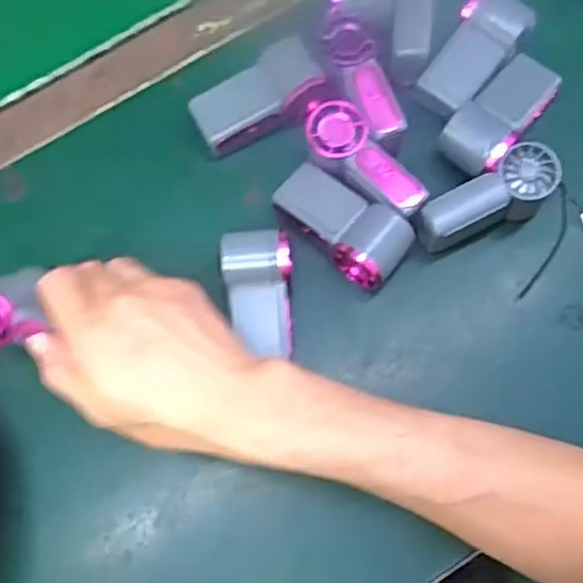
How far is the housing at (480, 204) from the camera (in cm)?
48.0
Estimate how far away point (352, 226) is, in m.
0.460
